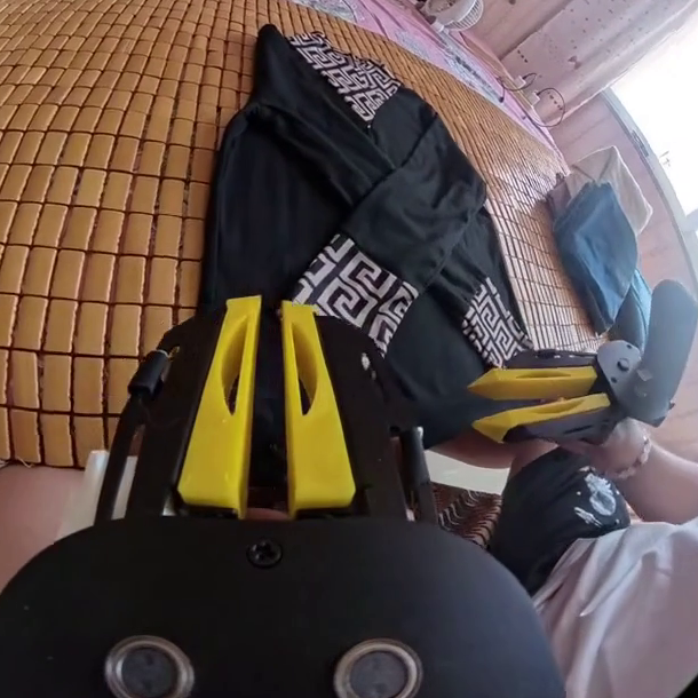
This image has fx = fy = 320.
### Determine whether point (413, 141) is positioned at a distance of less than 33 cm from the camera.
no

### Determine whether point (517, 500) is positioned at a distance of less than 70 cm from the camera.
yes

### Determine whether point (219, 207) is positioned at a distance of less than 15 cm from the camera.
no

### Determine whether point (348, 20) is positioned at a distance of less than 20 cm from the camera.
no

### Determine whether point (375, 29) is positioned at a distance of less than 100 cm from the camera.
yes

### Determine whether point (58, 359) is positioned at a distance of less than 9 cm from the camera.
no

